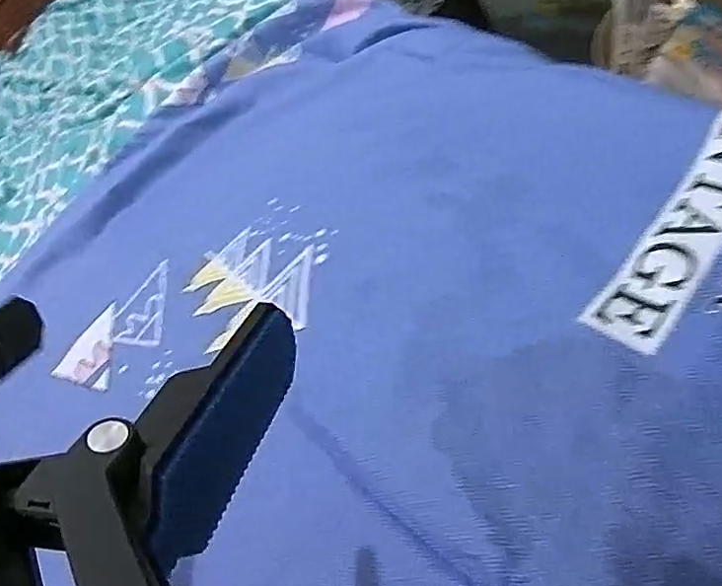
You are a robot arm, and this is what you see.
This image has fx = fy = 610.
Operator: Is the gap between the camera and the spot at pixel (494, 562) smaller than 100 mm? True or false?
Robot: false
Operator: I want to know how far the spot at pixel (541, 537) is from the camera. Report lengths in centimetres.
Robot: Somewhere near 19.6 cm.
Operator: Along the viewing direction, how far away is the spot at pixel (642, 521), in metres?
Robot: It's 0.178 m away.
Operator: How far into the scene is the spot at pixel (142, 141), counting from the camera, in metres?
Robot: Its depth is about 0.719 m.
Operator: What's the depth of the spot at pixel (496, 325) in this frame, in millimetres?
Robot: It's 266 mm away.
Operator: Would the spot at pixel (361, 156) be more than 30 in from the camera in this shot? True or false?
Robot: false
